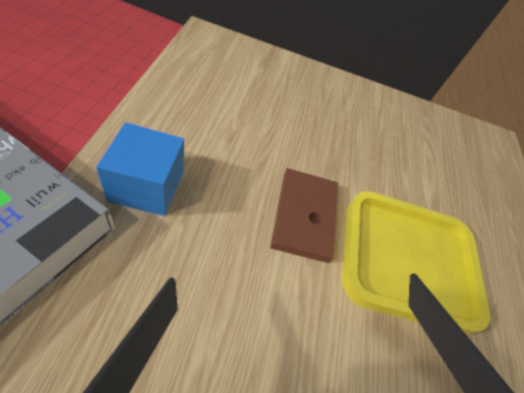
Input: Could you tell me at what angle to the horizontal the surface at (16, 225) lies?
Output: 0 degrees
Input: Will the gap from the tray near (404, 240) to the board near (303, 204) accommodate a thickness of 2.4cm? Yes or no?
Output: no
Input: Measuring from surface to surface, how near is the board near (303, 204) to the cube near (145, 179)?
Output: 8.3cm
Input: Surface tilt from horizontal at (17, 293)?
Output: 89 degrees
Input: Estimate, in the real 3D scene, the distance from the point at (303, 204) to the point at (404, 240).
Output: 9.7cm
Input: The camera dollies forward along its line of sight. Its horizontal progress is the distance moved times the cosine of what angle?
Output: 56 degrees
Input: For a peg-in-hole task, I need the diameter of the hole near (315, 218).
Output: 1.1cm
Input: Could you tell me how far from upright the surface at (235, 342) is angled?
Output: 90 degrees
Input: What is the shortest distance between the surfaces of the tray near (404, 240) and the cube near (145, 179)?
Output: 14.3cm
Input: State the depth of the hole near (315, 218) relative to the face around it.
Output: 0.9cm
